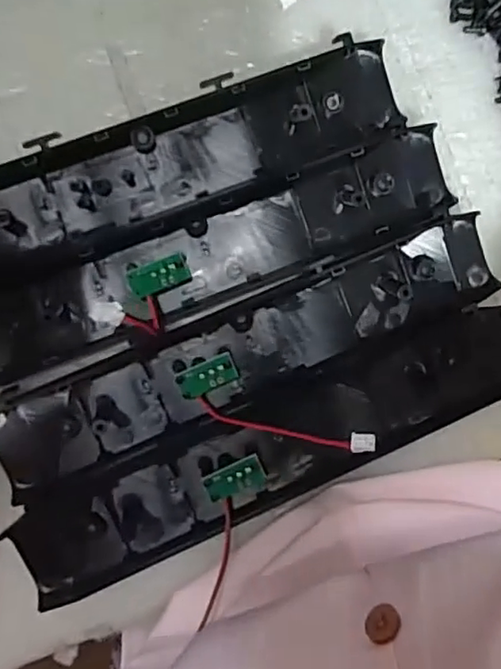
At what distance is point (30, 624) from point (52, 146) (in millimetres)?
245

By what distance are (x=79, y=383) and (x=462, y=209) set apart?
0.23 metres

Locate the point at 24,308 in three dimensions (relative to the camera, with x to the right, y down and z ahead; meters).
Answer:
(-0.117, -0.016, 0.316)

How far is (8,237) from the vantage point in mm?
309

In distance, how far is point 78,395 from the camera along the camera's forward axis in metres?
0.32

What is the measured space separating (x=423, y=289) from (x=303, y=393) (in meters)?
0.09

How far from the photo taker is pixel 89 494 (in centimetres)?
32.1

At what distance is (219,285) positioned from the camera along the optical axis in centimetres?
31.9

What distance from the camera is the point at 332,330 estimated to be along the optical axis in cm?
32.6

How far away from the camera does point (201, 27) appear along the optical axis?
0.31 m

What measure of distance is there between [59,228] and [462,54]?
0.821 feet

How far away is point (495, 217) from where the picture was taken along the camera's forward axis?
0.33 meters

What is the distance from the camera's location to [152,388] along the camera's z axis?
0.32 m

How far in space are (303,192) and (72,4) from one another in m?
0.16

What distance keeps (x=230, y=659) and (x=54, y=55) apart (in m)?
0.29

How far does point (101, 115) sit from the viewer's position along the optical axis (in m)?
0.32

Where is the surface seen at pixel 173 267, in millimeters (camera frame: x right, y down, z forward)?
(-39, -37, 302)

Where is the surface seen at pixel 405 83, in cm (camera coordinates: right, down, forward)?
(9.0, -14.6, 31.9)
